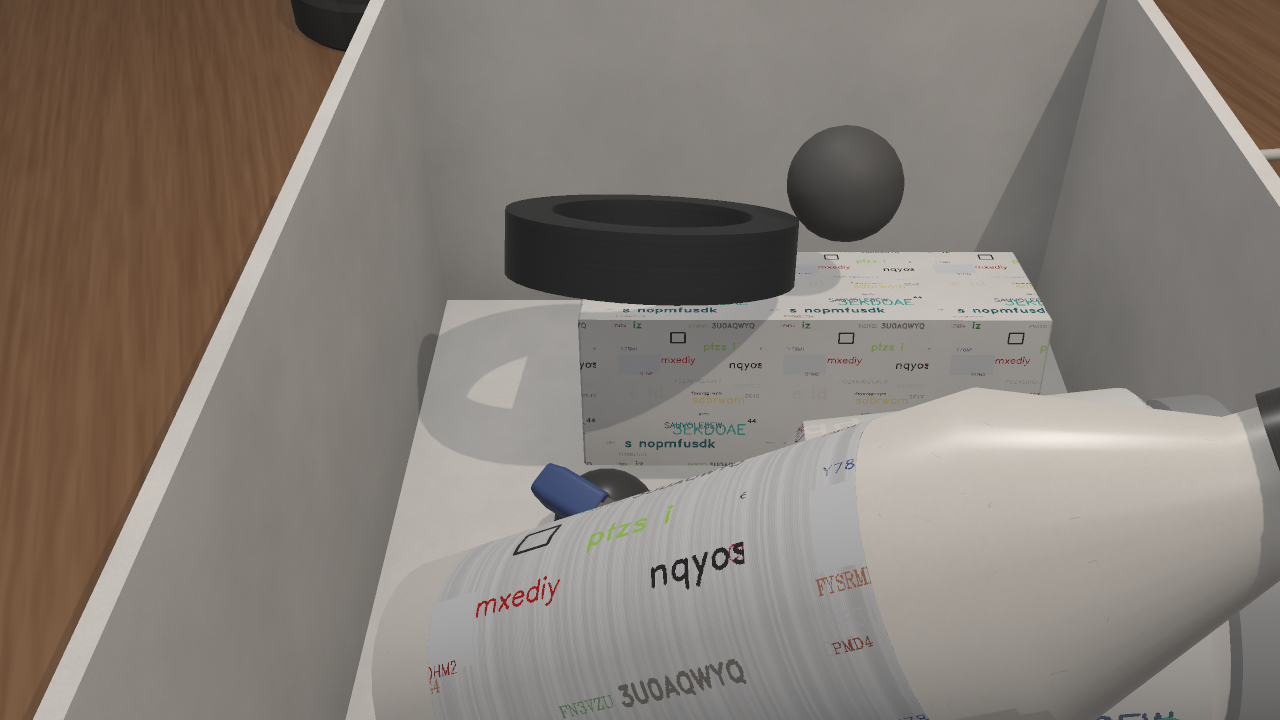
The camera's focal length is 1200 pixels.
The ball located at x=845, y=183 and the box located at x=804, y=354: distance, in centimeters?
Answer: Best guess: 7.2 centimetres.
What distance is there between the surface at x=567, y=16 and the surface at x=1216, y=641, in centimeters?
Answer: 35.5 centimetres
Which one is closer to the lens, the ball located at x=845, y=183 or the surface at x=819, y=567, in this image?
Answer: The surface at x=819, y=567, I think.
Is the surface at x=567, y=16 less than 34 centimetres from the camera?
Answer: no
